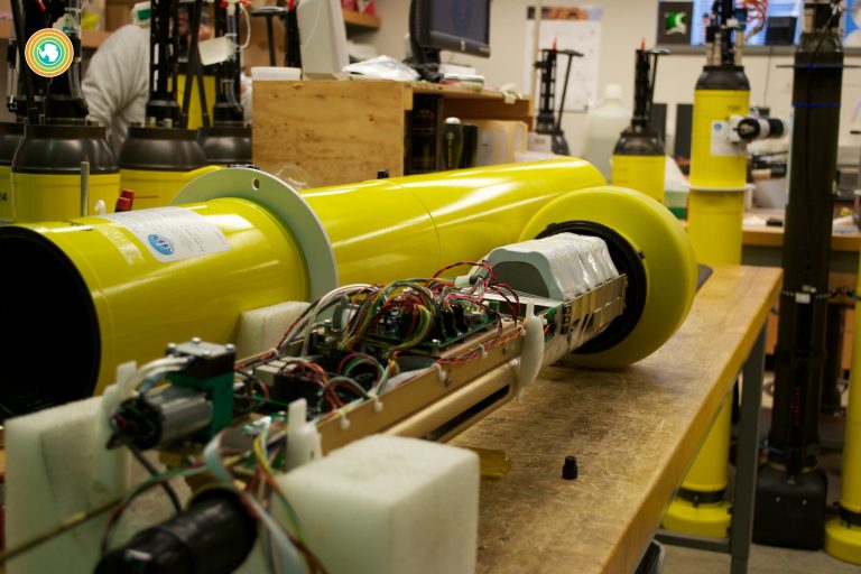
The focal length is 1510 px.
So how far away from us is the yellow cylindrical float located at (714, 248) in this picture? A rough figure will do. 3.9 m
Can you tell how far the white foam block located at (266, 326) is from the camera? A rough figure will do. 2.2 m
